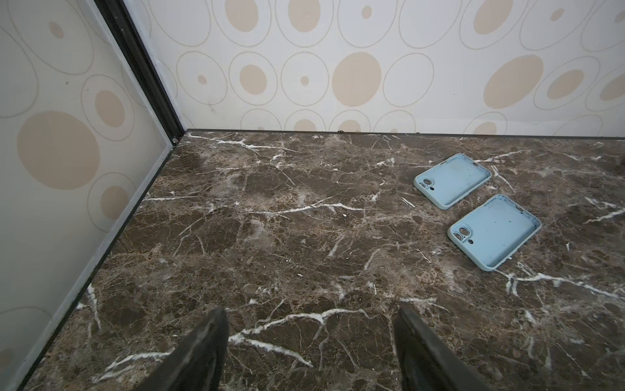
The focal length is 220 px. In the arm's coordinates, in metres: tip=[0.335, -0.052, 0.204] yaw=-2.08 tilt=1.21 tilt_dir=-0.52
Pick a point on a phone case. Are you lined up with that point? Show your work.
Phone case: pixel (489, 234)
Where the gripper would land if lowered vertically: (304, 375)
Offset right in the image ≈ 0.293 m
Offset up in the image ≈ 0.161 m
Image right, in the arm's axes = (cos(yaw), sin(yaw)) = (cos(-2.08), sin(-2.08)) = (-0.487, -0.873)
Image up, in the arm's axes = (-sin(yaw), cos(yaw)) = (0.873, -0.487)
Move = offset right * image right + offset up * image up = 0.293 * (-0.487, -0.873) + 0.161 * (0.873, -0.487) = (-0.002, -0.334) m
Target = tip + move = (0.335, -0.052) + (-0.002, -0.334) = (0.333, -0.386) m
Distance to move = sqrt((-0.002)^2 + (-0.334)^2) = 0.334 m
Lined up (within 0.02 m)? 0.334 >= 0.02, so no
